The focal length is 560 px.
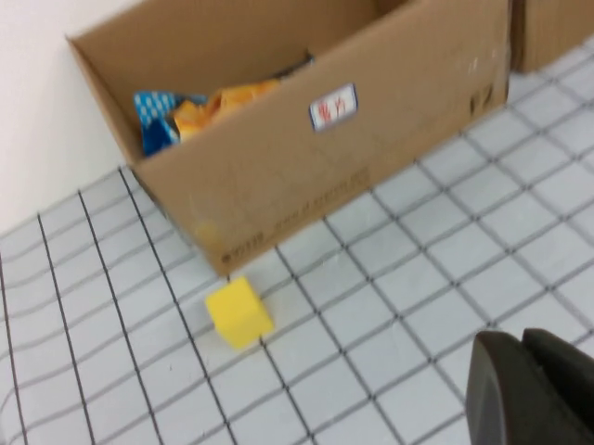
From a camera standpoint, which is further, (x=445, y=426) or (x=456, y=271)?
(x=456, y=271)

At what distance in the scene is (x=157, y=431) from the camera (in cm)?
41.3

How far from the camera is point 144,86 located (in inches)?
21.48

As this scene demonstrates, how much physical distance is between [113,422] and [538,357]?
395 millimetres

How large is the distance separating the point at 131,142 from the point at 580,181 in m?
0.35

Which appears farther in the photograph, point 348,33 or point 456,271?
point 348,33

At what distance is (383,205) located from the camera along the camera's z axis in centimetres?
47.9

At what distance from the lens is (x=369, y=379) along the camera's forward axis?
0.39 metres

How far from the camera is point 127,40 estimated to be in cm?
51.0

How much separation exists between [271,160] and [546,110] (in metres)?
0.26

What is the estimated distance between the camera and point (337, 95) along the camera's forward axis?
15.57 inches

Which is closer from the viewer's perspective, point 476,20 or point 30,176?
point 476,20

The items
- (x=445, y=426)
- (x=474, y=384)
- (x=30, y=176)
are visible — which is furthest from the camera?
(x=30, y=176)

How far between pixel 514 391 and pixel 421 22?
352 millimetres

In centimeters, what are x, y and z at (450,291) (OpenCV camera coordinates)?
(11.6, 4.6, 41.4)

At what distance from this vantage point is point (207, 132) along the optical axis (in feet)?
1.19

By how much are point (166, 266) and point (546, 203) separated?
32.2 cm

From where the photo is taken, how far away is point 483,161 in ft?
1.57

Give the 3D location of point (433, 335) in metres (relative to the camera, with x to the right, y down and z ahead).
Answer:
(0.099, 0.075, 0.398)

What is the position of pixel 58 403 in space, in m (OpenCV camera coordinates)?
(-0.188, 0.140, 0.451)

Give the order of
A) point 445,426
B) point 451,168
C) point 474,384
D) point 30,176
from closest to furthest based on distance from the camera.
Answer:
point 474,384
point 445,426
point 451,168
point 30,176

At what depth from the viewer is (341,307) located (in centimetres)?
43.2

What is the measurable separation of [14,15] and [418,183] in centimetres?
36.6
